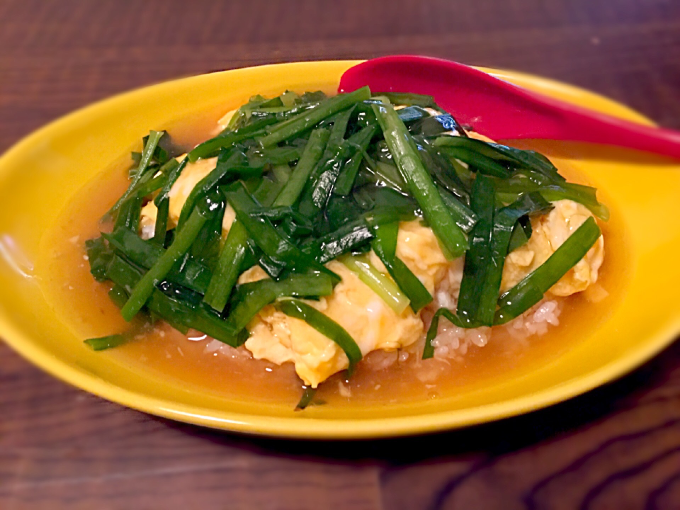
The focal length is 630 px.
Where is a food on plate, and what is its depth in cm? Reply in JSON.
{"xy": [347, 234], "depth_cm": 19.9}
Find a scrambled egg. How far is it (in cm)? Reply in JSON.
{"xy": [365, 302], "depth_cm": 19.8}
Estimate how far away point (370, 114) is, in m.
0.23
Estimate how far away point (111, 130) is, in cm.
27.1
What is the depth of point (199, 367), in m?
0.21
